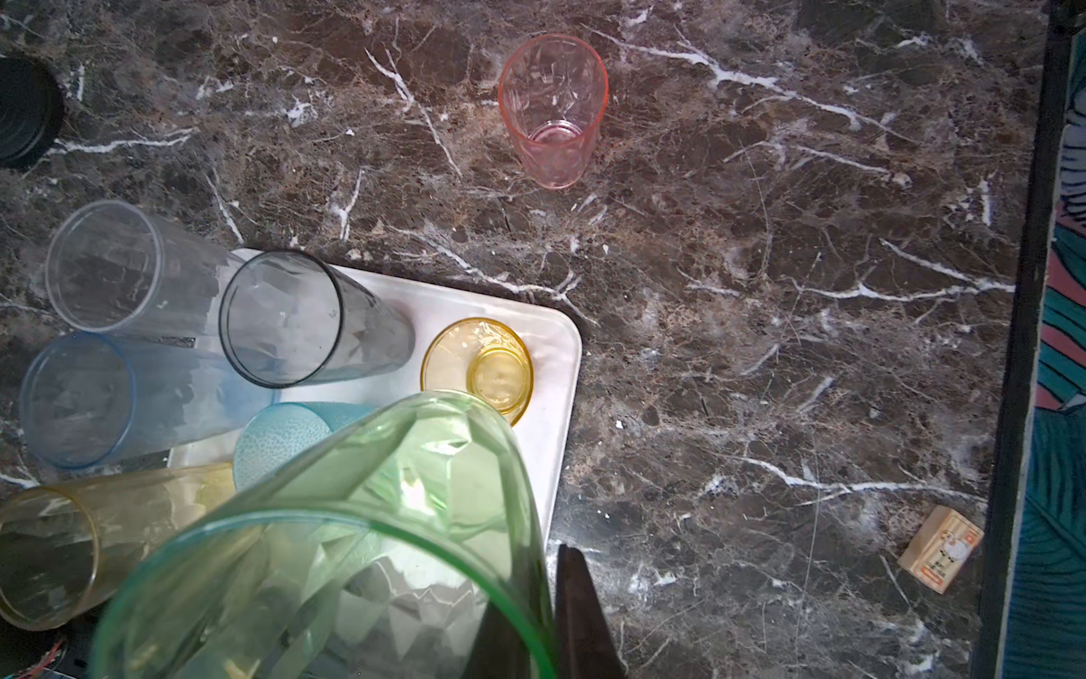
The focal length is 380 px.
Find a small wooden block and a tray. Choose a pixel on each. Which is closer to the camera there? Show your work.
Small wooden block: pixel (944, 543), depth: about 31.4 cm
Tray: pixel (431, 305), depth: about 37.6 cm
Compare the depths: 31.4 < 37.6
Closer to the camera: small wooden block
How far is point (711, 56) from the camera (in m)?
0.372
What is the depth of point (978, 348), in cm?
33.5
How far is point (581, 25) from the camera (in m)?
0.386
